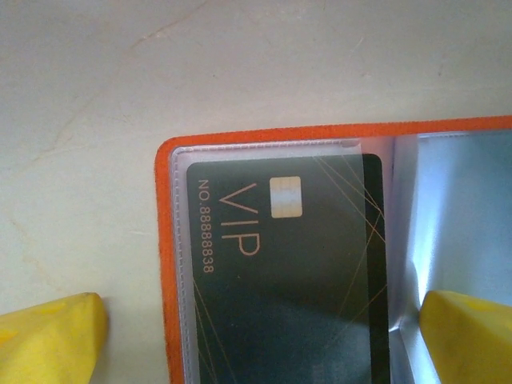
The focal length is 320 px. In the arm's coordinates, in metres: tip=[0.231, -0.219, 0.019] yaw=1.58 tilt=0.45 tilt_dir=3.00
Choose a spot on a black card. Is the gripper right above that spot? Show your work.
Black card: at (289, 255)
Spot straight below the gripper: (261, 308)
Offset right in the image ~ 0.008 m
Offset up in the image ~ 0.017 m
Image right, in the arm's axes = (cos(yaw), sin(yaw)) = (cos(1.58), sin(1.58)) = (-0.009, 1.000)
Image up, in the arm's axes = (-sin(yaw), cos(yaw)) = (-1.000, -0.009)
Move = offset right * image right + offset up * image up = 0.008 * (-0.009, 1.000) + 0.017 * (-1.000, -0.009) = (-0.017, 0.008) m
Target = tip + move = (0.231, -0.219) + (-0.017, 0.008) = (0.214, -0.211) m
Distance to move = sqrt((-0.017)**2 + 0.008**2) = 0.019 m
Lined up (within 0.02 m)? 0.019 < 0.02, so yes
